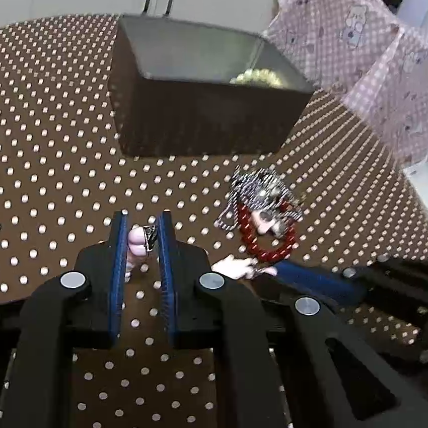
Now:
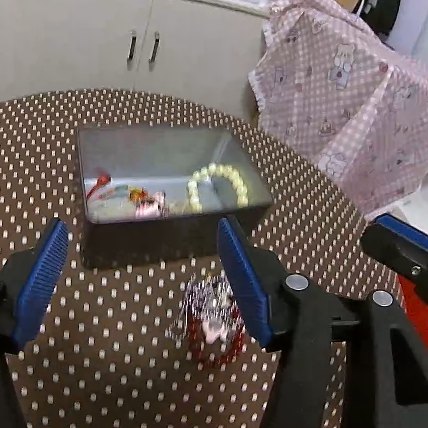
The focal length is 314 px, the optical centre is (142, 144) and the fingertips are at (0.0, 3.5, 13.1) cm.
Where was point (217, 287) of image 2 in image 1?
[264, 178]
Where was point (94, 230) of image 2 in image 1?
[147, 92]
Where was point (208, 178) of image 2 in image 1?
[245, 82]
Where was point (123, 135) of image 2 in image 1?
[164, 28]
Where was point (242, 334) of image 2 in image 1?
[293, 228]
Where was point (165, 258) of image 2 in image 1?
[208, 152]
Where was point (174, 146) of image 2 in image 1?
[213, 49]
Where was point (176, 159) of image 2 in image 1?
[215, 63]
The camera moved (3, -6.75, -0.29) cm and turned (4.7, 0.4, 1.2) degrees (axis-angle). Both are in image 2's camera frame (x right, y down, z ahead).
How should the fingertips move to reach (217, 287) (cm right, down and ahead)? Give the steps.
In image 1: (264, 178)
Lens distortion: too large to triangulate
Estimated depth ~ 21.5 cm
Right of the camera ~ 5.7 cm
Down from the camera ~ 10.8 cm
From the fingertips = (right, down, depth) - fingertips = (5.7, 10.8, 21.5) - (0.0, 3.5, 13.1) = (5.7, 7.3, 8.4) cm
If I closed now, would that point be between the fingertips? no
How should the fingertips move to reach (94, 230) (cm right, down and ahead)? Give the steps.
In image 1: (147, 92)
Lens distortion: small
Without the rotation = (147, 92) rotated by (-4.7, -0.4, -1.2) degrees = (144, 118)
Disparity in y = 118 - 230 = -112 px
Pixels from centre = 118 - 144 = -26 px
Depth = (focal length * move down - pixels from centre * move ahead) / disparity = (314 * (-6.75) - (-26) * (-0.29)) / (-112) = (-2119.5 - 7.54) / (-112) = -2127.04 / (-112) = 19.0 cm
Right of the camera ~ -3.0 cm
Down from the camera ~ 5.4 cm
From the fingertips = (right, down, depth) - fingertips = (-3.0, 5.4, 19.0) - (0.0, 3.5, 13.1) = (-3.0, 1.9, 5.9) cm
If I closed now, would that point be between the fingertips? no
